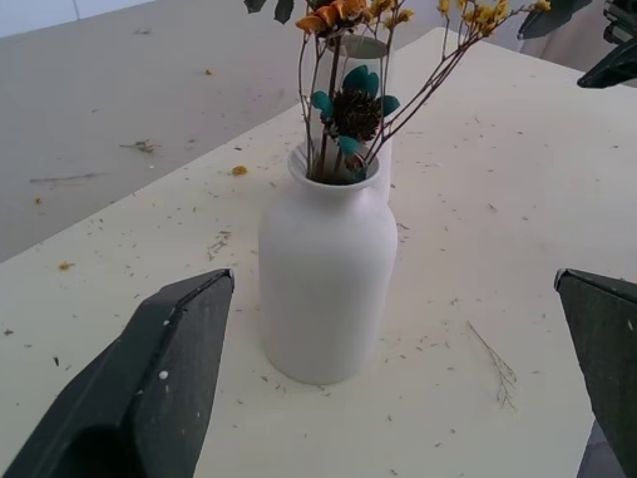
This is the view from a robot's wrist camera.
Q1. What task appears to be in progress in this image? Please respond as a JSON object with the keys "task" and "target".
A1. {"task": "apparently approaching an object to grasp it or arrange its contents", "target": "white vase holding dried flowers"}

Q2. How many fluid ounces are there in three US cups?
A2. 24 US fluid ounces

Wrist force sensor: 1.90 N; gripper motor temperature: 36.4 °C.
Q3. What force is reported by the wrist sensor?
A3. 1.90 N

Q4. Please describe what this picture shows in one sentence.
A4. The picture shows a white vase of dried flowers standing on a pale surface strewn with bits of plant debris, with dark gripper fingers on either side of the view.

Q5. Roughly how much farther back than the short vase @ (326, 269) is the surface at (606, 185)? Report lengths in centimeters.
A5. 25.4

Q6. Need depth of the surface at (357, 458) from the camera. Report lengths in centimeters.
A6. 27.0

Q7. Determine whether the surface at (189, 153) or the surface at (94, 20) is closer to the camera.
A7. surface at (189, 153)

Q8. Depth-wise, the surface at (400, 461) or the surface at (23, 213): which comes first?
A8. surface at (400, 461)

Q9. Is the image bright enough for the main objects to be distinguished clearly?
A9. Yes, the scene is bright enough for the main objects to be distinguished clearly.

